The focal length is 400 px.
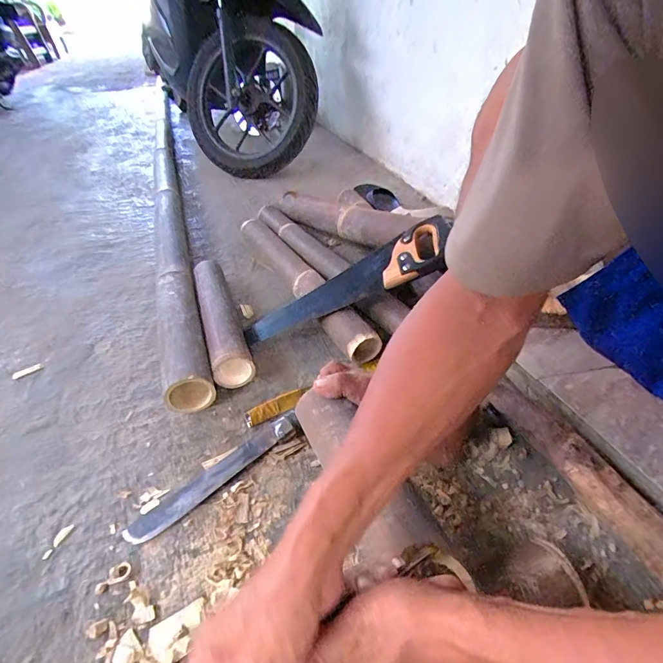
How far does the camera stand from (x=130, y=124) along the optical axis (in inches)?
74.29

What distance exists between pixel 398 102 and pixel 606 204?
113.8cm

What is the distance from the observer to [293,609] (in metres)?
0.251

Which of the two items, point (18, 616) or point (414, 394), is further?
point (18, 616)

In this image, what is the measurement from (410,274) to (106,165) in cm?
138.3

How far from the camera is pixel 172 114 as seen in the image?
193.1 cm

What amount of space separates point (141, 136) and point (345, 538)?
1929 mm

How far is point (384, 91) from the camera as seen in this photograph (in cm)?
126.7

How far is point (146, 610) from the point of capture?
1.419 feet

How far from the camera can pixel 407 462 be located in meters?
0.297

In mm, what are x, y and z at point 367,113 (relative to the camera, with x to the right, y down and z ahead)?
(133, -798, 1477)

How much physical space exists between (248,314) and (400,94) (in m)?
0.839

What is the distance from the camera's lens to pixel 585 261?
26.0 centimetres

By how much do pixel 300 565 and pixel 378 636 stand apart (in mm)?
67

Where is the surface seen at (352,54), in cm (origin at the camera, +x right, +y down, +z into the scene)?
(7.2, -95.8, 139.4)

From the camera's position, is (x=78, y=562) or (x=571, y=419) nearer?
(x=78, y=562)

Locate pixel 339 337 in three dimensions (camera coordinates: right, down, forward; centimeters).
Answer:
(1.4, 1.1, 71.2)

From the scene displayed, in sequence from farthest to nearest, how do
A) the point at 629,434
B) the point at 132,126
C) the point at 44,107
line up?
the point at 44,107, the point at 132,126, the point at 629,434

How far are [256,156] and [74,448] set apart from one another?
1.122 meters

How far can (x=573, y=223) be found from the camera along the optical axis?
0.252m

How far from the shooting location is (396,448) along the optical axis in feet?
0.951

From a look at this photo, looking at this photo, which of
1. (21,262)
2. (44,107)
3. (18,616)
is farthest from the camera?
(44,107)

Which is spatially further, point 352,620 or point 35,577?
point 35,577
